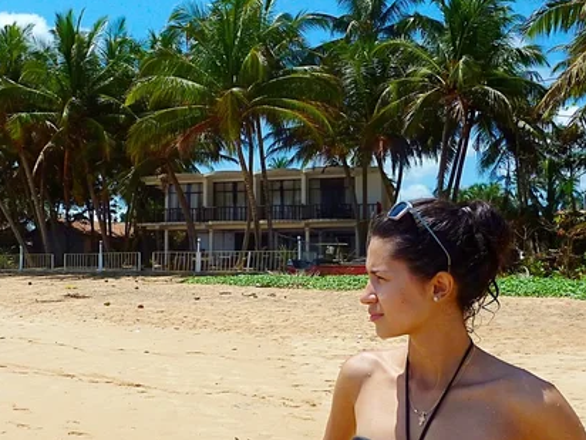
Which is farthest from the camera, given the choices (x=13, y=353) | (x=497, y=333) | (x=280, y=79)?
(x=280, y=79)

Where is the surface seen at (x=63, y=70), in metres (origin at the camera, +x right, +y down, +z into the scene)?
(-9.47, -6.16, 29.47)

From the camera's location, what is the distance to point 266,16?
26237mm

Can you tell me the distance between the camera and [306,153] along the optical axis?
31329 millimetres

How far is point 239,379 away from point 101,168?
27872 mm

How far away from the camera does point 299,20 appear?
1055 inches

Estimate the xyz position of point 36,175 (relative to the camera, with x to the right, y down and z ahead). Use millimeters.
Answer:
(-12774, -2195, 35442)

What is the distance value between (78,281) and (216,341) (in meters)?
13.6

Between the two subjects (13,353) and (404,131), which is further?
(404,131)

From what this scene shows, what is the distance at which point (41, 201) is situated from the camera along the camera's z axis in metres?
34.2

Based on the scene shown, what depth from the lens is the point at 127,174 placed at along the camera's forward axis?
3220cm

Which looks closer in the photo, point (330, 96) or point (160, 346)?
point (160, 346)

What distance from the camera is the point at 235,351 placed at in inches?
360

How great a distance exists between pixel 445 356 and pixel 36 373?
20.9 ft

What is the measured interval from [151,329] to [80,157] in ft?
68.7

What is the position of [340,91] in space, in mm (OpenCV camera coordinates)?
(1689, -4550, 25664)

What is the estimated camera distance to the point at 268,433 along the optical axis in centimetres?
496

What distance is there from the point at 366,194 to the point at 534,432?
2906 centimetres

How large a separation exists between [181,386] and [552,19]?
576 inches

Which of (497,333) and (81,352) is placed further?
(497,333)

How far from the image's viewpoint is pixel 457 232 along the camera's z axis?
1.54 metres

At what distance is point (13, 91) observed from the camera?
2948 cm

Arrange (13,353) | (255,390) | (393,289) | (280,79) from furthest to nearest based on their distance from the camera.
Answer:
(280,79)
(13,353)
(255,390)
(393,289)
